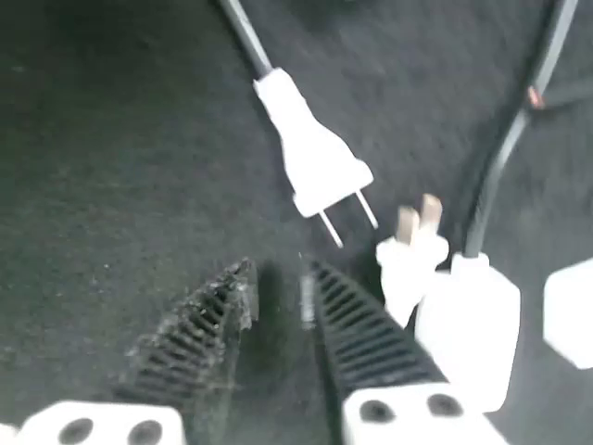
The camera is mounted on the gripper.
Query: Quick sanity check: the point at 352,177 more than 27 centimetres out from the camera? (Y/N)
Result: N
Query: What's the as-the-crow-flies distance from the two-prong plug at 315,167 to the copper-prong plug at 412,255?
Result: 4.4 centimetres
Query: How far would I have to move to get from the point at 471,201 to the point at 50,301 in a straight line?
Result: 14.0 centimetres
Query: What's the distance to the two-prong plug at 315,167 from the camera position?
Result: 12.2 centimetres
